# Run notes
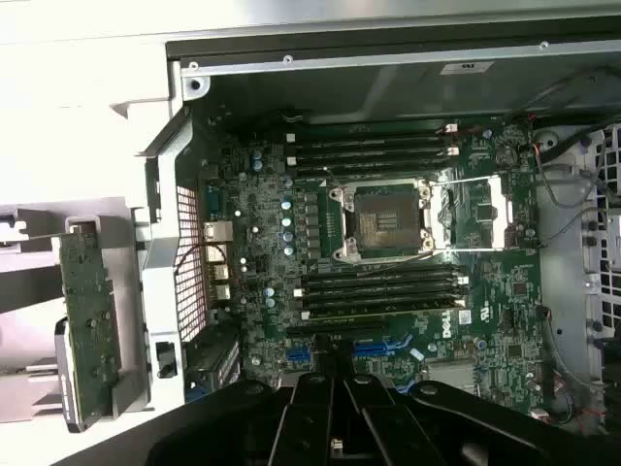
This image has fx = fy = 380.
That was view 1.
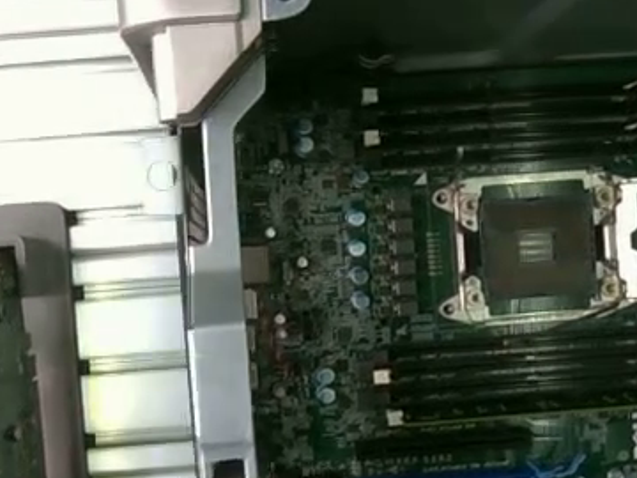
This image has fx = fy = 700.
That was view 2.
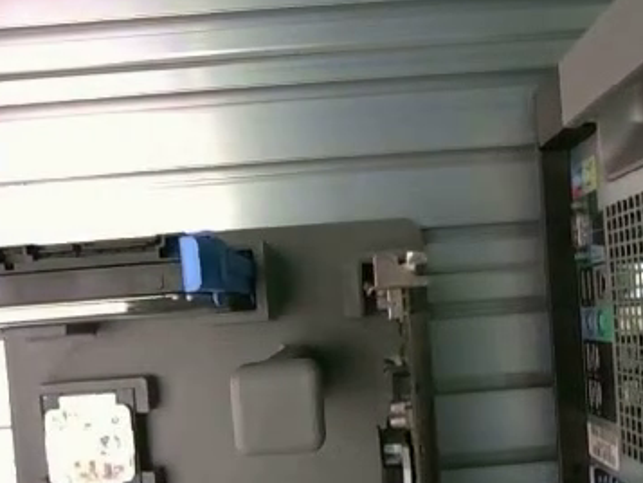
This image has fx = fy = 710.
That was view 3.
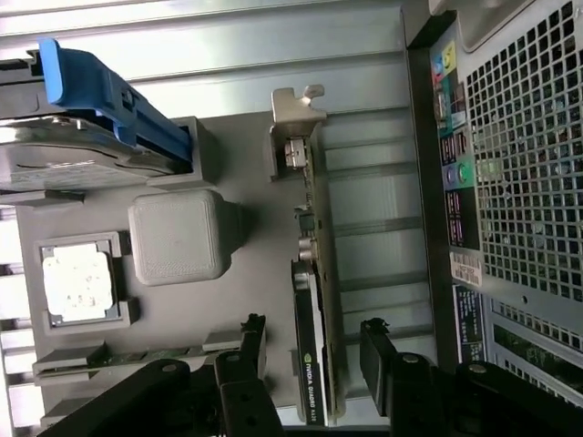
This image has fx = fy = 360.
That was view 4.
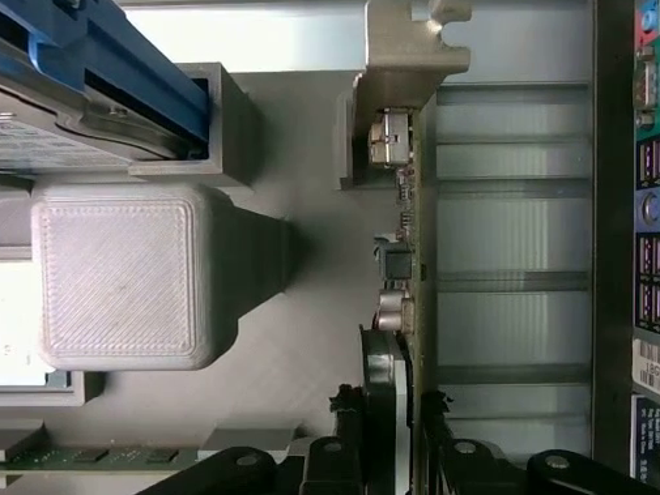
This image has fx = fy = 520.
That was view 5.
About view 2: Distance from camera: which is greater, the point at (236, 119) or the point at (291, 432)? The point at (291, 432).
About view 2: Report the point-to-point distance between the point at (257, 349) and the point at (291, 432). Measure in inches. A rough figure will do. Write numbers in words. Two inches.
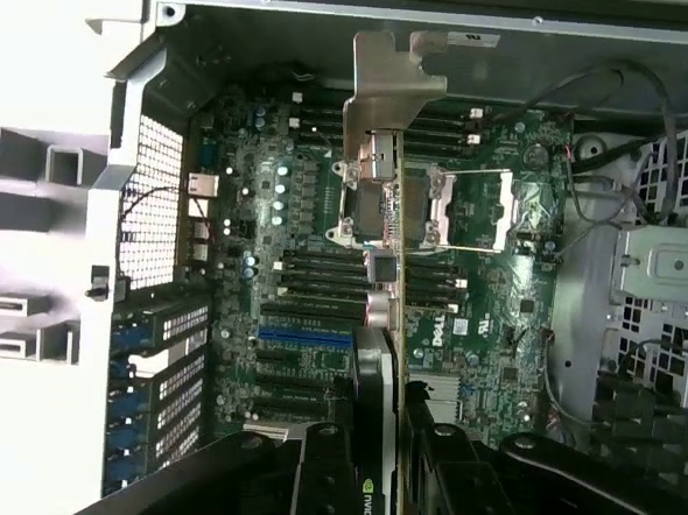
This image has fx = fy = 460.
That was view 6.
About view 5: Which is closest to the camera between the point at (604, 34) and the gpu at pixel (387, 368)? The gpu at pixel (387, 368).
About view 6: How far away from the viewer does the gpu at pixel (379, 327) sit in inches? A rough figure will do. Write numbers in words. Six inches.
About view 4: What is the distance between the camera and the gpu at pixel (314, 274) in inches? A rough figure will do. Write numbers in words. Seven inches.
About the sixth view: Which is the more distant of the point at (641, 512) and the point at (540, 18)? The point at (540, 18).
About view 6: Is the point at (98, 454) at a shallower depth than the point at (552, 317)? Yes.
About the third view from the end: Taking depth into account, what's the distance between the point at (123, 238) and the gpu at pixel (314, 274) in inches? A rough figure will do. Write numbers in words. Six inches.
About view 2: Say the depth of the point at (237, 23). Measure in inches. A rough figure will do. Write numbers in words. Eight inches.
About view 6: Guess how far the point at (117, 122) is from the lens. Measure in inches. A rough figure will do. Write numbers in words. Ten inches.
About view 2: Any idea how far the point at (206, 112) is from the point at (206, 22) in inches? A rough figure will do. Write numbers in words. One inch.
